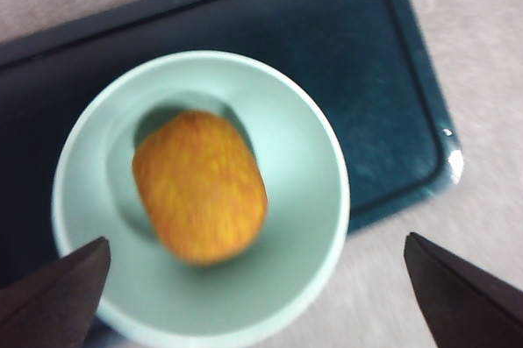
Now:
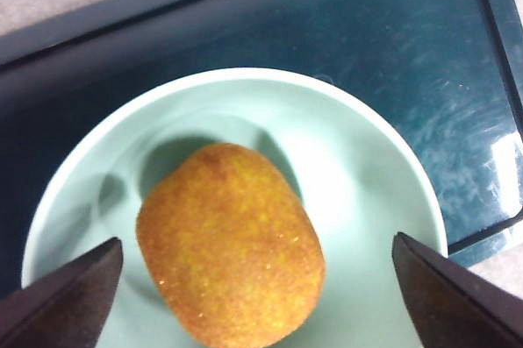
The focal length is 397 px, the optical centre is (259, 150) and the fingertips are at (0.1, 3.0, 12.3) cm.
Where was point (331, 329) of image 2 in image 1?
[268, 251]
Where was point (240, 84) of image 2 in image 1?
[210, 66]
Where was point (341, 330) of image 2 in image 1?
[276, 251]
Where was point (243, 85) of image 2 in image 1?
[213, 64]
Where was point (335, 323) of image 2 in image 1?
[272, 247]
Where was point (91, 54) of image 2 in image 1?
[99, 49]
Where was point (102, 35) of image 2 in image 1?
[107, 34]
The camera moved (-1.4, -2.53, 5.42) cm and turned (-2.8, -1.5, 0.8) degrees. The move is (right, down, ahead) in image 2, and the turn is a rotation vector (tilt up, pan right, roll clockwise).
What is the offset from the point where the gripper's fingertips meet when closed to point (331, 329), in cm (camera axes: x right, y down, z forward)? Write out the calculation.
Same point in image 1: (268, 251)
Lens distortion: small
Corrected for the turn = (268, 251) rotated by (2.8, 1.5, -0.8) degrees = (280, 230)
Disparity in y = 230 - 329 = -99 px
Pixels from centre = 230 - 150 = 80 px
Depth = (focal length * move down - pixels from centre * move ahead) / disparity = (397 * (-2.53) - 80 * 5.42) / (-99) = (-1004.41 - 433.6) / (-99) = -1438.01 / (-99) = 14.5 cm
Right of the camera = (x - centre x) * depth / focal length = (331 - 259) * 14.5 / 397 = 2.6 cm
Down from the camera = (y - centre y) * depth / focal length = (329 - 150) * 14.5 / 397 = 6.5 cm
From the fingertips = (right, down, depth) - fingertips = (2.6, 6.5, 14.5) - (0.1, 3.0, 12.3) = (2.5, 3.5, 2.2) cm
Between the fingers? no
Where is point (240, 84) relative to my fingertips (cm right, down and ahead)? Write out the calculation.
Same point in image 1: (210, 66)
Lens distortion: small
Corrected for the turn = (210, 66) rotated by (2.8, 1.5, -0.8) degrees = (219, 46)
Disparity in y = 46 - 84 = -38 px
Pixels from centre = 46 - 150 = -104 px
Depth = (focal length * move down - pixels from centre * move ahead) / disparity = (397 * (-2.53) - (-104) * 5.42) / (-38) = (-1004.41 - (-563.68)) / (-38) = -440.73 / (-38) = 11.6 cm
Right of the camera = (x - centre x) * depth / focal length = (240 - 259) * 11.6 / 397 = -0.6 cm
Down from the camera = (y - centre y) * depth / focal length = (84 - 150) * 11.6 / 397 = -1.9 cm
From the fingertips = (right, down, depth) - fingertips = (-0.6, -1.9, 11.6) - (0.1, 3.0, 12.3) = (-0.7, -4.9, -0.7) cm
Between the fingers? no
